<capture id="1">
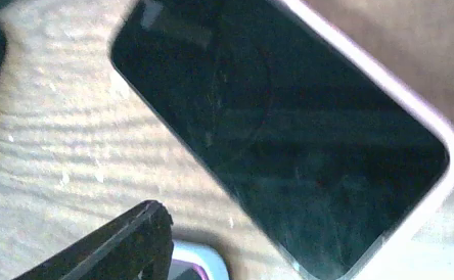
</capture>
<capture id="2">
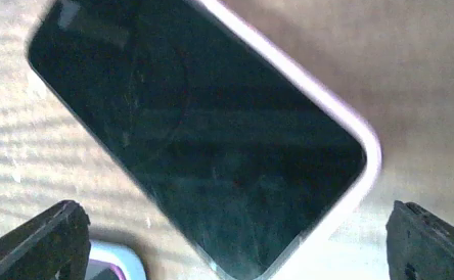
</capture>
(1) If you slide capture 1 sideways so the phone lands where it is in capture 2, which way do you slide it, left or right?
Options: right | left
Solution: left
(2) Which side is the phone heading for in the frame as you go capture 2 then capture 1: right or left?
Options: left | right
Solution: right
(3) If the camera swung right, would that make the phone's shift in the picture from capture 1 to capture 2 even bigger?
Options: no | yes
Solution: yes
